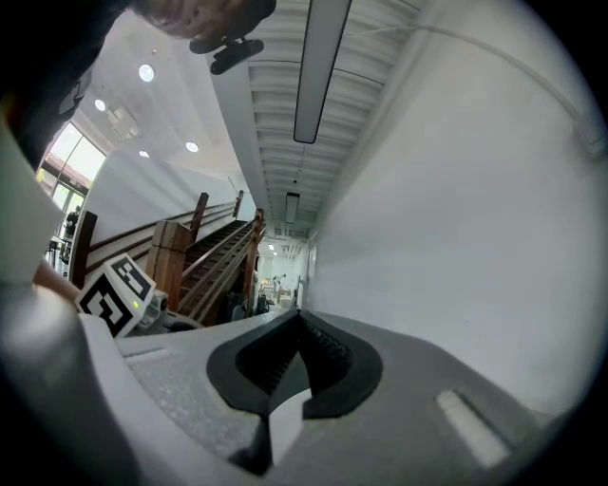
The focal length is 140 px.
Prompt: From where this photo was taken, how far away is point column 233, row 327 (m)? Format: JSON
Response: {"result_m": 0.07}

Prompt: Find the depth of point column 230, row 217. Answer in m. Format: JSON
Response: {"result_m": 4.34}

Prompt: How far is point column 382, row 259 from where the picture was taken (m)? Format: JSON
Response: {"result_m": 0.80}

Prompt: Is point column 300, row 272 out past 9 m from the camera? Format: JSON
Response: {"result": false}

Prompt: Depth to point column 307, row 295, please. Answer in m. Format: JSON
Response: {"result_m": 3.25}

